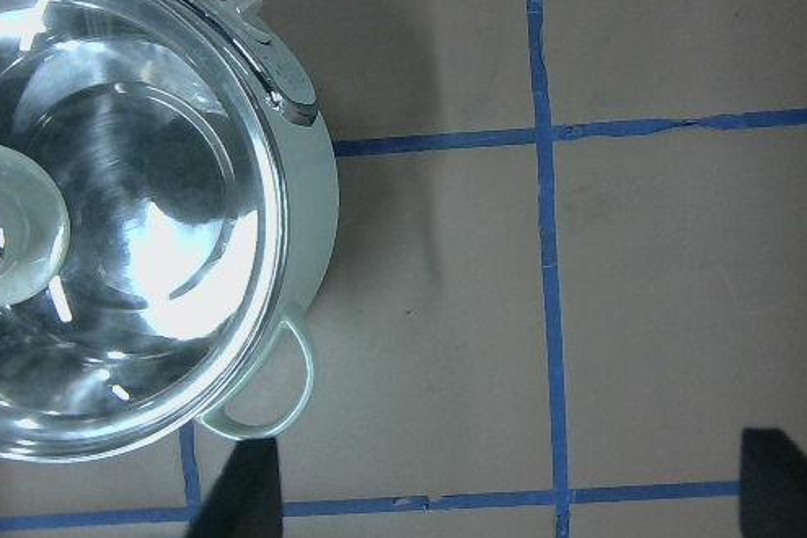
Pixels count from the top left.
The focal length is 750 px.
the lid up/down offset (gripper frame): 0.2 in up
fingers to the lid forward along the approach axis: 10.5 in
required lateral move for the lid: left
